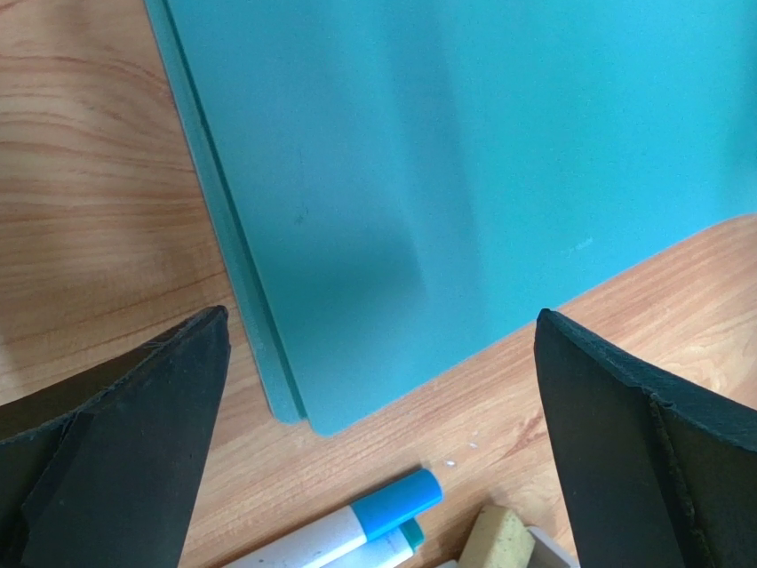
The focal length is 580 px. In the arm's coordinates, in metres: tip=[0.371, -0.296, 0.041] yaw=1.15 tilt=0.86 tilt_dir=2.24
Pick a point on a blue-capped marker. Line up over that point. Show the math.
Blue-capped marker: at (381, 511)
Going straight down, the gripper lands at: (340, 305)
Offset right in the picture ≈ 0.014 m
Offset up in the picture ≈ -0.070 m
Picture right, in the arm's axes = (cos(yaw), sin(yaw)) = (cos(1.15), sin(1.15)) = (0.408, 0.913)
Picture up, in the arm's axes = (-sin(yaw), cos(yaw)) = (-0.913, 0.408)
Move = offset right · picture right + offset up · picture up = 0.014 · (0.408, 0.913) + (-0.070) · (-0.913, 0.408) = (0.070, -0.016) m
Target = tip + move = (0.371, -0.296) + (0.070, -0.016) = (0.441, -0.312) m
Distance to move = √(0.070² + (-0.016)²) = 0.072 m
Lined up to begin with (within 0.02 m)? 0.072 ≥ 0.02, so no
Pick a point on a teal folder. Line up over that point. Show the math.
Teal folder: at (488, 104)
Going straight down, the gripper lands at: (340, 305)
Offset right in the picture ≈ 0.050 m
Offset up in the picture ≈ 0.061 m
Picture right, in the arm's axes = (cos(yaw), sin(yaw)) = (cos(1.15), sin(1.15)) = (0.408, 0.913)
Picture up, in the arm's axes = (-sin(yaw), cos(yaw)) = (-0.913, 0.408)
Move = offset right · picture right + offset up · picture up = 0.050 · (0.408, 0.913) + 0.061 · (-0.913, 0.408) = (-0.035, 0.071) m
Target = tip + move = (0.371, -0.296) + (-0.035, 0.071) = (0.336, -0.225) m
Distance to move = √((-0.035)² + 0.071²) = 0.079 m
Lined up to begin with (within 0.02 m)? 0.079 ≥ 0.02, so no
